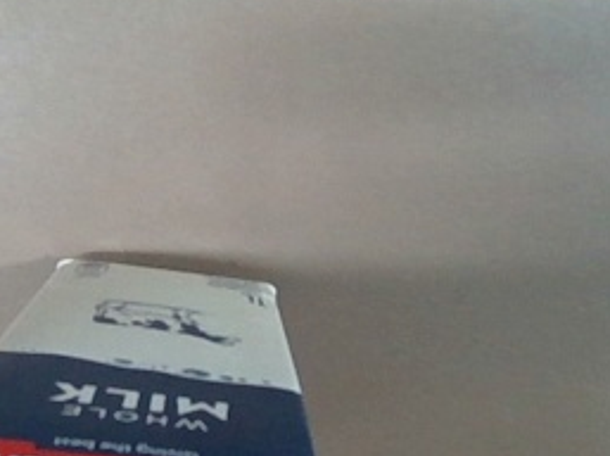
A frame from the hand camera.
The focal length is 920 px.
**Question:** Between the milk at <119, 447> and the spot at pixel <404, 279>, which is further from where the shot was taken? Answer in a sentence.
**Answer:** For the spot at pixel <404, 279> versus the milk at <119, 447>, the deeper object is the spot at pixel <404, 279>.

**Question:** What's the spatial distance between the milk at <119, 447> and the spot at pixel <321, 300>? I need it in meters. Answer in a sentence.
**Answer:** The spot at pixel <321, 300> lies at a distance from the milk at <119, 447> of about 0.179 meters.

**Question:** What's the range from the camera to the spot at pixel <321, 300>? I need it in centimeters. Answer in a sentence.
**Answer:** From the lens, the spot at pixel <321, 300> is about 33.4 centimeters away.

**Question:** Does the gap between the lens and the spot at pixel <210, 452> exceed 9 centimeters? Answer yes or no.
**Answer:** Yes.

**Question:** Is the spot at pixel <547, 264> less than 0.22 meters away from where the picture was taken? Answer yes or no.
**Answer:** No.

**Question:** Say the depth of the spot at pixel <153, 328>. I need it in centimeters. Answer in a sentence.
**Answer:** Seen from the camera, the spot at pixel <153, 328> lies at a depth of 23.0 centimeters.

